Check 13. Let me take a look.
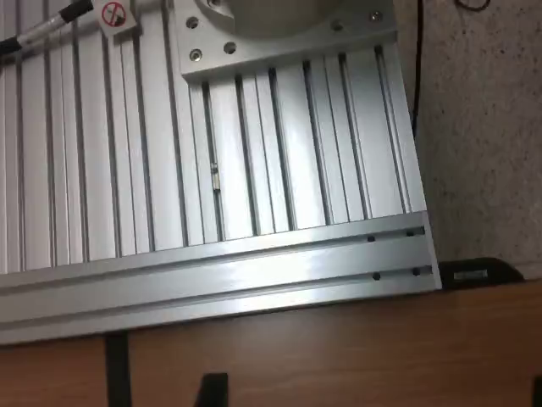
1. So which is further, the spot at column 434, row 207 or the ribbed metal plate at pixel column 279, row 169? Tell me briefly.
My answer is the spot at column 434, row 207.
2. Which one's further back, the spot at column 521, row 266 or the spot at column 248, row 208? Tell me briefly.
The farther one is the spot at column 521, row 266.
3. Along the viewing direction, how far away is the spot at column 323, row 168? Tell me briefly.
0.423 m from the camera.
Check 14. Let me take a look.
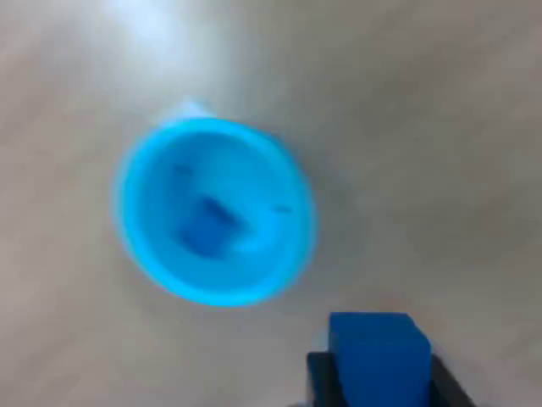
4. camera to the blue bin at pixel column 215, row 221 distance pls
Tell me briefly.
Its depth is about 0.334 m.
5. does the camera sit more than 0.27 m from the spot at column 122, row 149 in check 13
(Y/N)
Y
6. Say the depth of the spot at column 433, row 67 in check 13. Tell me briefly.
Maybe 1.219 m.
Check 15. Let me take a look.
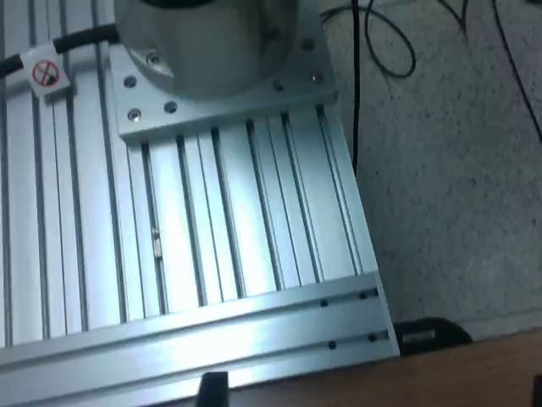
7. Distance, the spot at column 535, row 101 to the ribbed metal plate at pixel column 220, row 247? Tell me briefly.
approx 1.129 m
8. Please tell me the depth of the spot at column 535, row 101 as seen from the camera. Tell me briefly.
About 1.261 m from the camera.
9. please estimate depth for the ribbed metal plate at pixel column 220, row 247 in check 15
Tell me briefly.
0.403 m from the camera.
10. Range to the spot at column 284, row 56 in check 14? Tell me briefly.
About 0.317 m.
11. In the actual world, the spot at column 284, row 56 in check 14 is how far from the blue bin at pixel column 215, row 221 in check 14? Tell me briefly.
Roughly 0.112 m.
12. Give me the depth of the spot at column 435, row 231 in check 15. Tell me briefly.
1.181 m.
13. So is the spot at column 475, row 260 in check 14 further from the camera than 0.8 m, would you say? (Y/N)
N
